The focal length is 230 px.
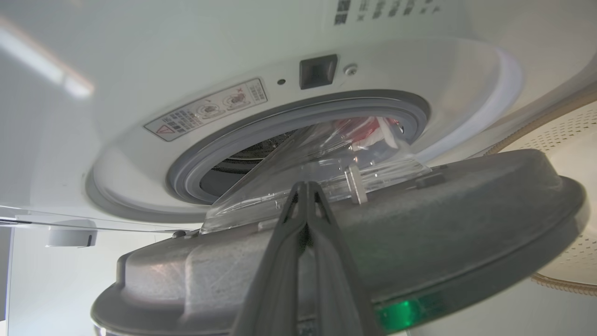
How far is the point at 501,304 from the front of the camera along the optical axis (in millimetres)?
496

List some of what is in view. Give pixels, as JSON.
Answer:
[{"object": "door", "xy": [420, 224]}, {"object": "grey gasket", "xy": [280, 126]}]

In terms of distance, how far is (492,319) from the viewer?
522mm
